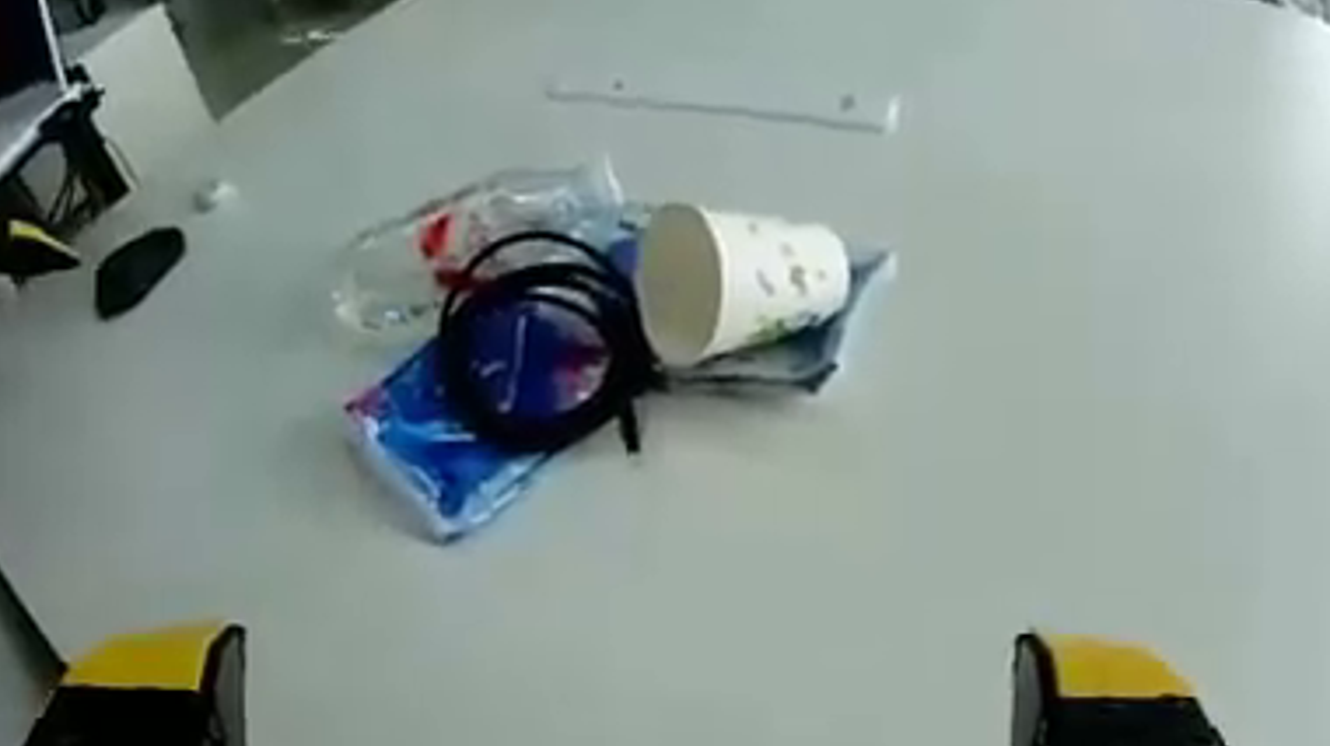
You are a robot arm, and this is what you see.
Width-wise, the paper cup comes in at 0.057 m.
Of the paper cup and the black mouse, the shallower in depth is the paper cup.
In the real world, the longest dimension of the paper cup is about 0.097 m.
